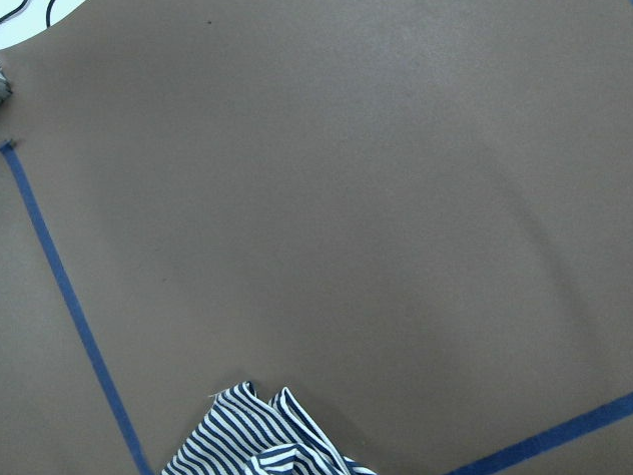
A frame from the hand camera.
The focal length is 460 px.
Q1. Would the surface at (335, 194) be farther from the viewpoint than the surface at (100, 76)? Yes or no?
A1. no

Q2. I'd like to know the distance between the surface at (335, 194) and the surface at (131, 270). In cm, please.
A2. about 15.1 centimetres

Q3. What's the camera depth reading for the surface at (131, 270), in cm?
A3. about 32.0 centimetres

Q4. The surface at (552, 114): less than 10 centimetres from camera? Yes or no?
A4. no

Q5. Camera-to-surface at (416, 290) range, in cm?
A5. about 27.0 centimetres

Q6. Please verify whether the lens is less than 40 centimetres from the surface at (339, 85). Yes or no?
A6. yes

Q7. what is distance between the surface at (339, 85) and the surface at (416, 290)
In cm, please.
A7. about 13.4 centimetres

